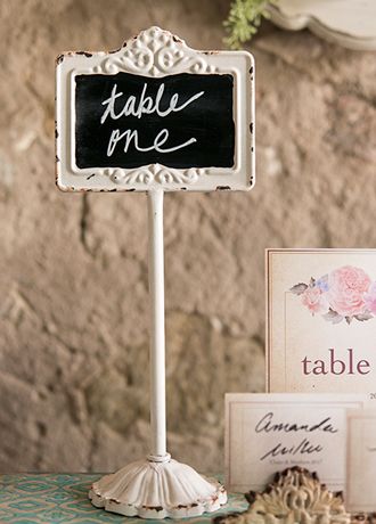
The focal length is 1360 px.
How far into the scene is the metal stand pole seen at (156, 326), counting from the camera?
31 inches
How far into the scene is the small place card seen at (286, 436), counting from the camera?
30 inches
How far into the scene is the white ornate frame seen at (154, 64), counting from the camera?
31 inches
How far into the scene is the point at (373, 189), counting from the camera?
35 inches
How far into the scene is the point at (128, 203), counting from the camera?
36 inches
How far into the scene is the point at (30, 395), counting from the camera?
35 inches
